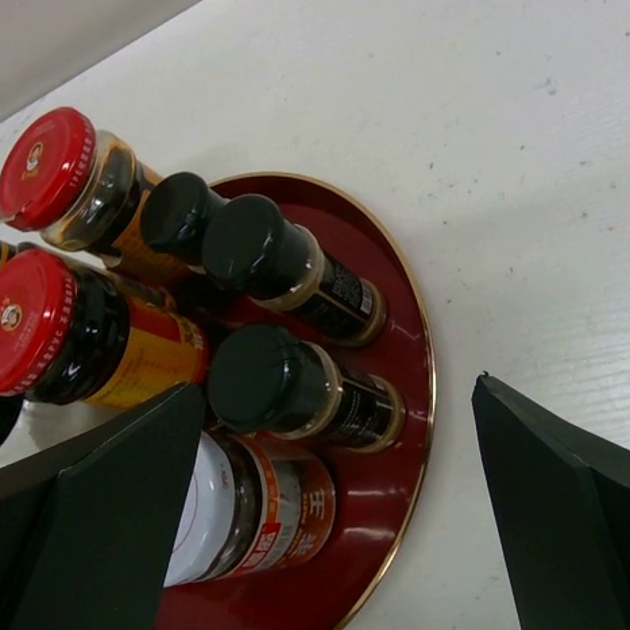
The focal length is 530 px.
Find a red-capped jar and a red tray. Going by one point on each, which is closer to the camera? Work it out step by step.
Red-capped jar: at (53, 332), depth ≈ 21.4 cm
Red tray: at (296, 605), depth ≈ 26.9 cm
Compare the depths: 21.4 < 26.9
Closer: red-capped jar
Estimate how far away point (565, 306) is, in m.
0.253
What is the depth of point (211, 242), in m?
0.222
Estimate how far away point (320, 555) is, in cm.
27.1
